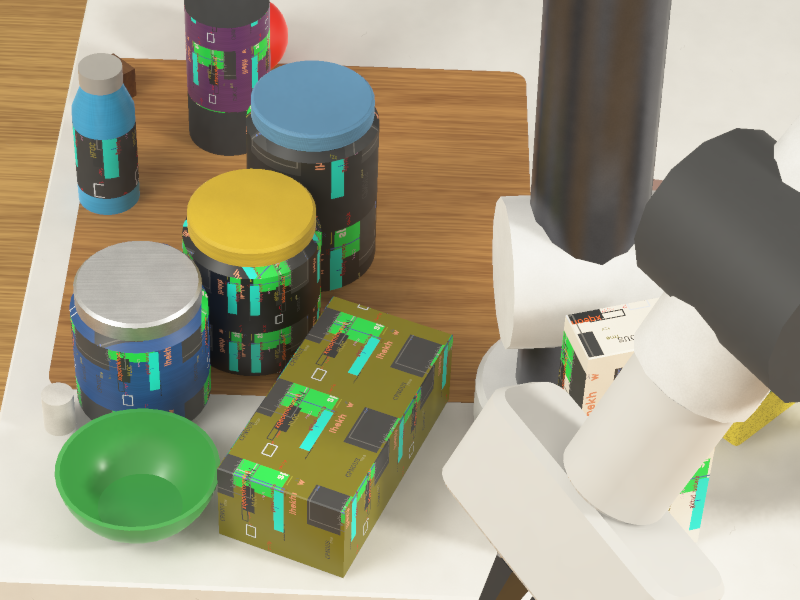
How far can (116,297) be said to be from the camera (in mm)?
1414

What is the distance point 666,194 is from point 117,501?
50.8 centimetres

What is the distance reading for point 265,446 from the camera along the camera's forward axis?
138.2 centimetres

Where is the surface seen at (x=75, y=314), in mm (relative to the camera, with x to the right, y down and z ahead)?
(-201, 9, 1427)

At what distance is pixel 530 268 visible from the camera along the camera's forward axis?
134.9cm

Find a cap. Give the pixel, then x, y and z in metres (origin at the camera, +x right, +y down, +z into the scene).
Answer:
[58, 409], at (-0.215, 0.069, 1.449)

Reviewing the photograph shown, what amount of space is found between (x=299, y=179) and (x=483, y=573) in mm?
288

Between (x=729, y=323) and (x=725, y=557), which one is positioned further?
(x=725, y=557)

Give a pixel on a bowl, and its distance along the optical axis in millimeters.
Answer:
(137, 474), 1438 millimeters

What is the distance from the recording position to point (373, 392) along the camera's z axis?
1.42 m

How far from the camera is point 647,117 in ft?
4.29

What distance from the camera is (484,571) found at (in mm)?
1396

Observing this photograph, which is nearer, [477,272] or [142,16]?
[477,272]

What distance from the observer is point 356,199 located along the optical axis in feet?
4.99

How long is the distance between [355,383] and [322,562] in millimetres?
115

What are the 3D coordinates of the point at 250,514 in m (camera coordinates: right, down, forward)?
(-0.090, 0.129, 1.384)

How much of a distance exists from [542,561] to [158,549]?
1.134 ft

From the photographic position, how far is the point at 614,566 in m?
1.10

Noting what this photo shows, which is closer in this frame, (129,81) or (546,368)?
(546,368)
